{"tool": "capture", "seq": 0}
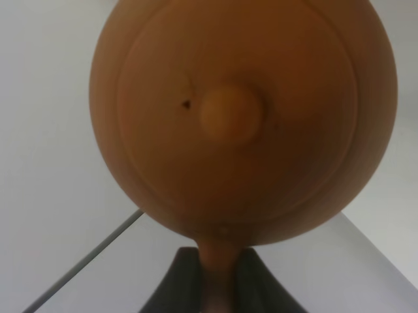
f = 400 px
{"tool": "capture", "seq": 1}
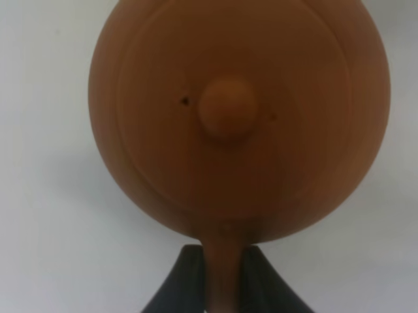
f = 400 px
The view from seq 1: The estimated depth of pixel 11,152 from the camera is 19 cm.
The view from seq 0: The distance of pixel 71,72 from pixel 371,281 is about 21 cm.
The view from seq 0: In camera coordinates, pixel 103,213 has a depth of 26 cm.
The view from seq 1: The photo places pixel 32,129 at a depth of 18 cm.
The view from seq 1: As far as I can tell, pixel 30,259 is 19 cm from the camera.
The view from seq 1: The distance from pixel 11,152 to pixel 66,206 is 4 cm.
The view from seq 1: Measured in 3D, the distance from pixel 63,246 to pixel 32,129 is 6 cm.
